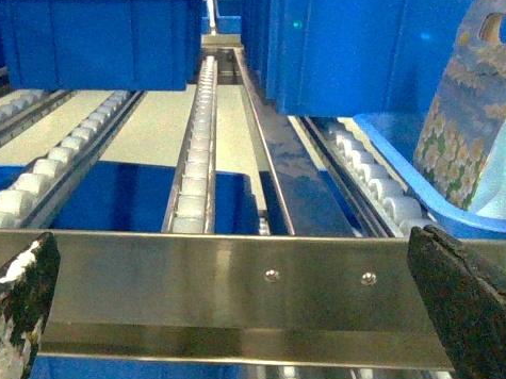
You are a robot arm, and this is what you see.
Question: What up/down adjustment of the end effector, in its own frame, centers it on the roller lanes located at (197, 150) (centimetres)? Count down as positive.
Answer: 16.8

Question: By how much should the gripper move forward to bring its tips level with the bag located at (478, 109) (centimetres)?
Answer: 19.1

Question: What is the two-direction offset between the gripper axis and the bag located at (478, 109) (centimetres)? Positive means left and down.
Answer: [-18.6, 5.7]

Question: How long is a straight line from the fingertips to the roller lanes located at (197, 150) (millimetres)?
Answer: 362

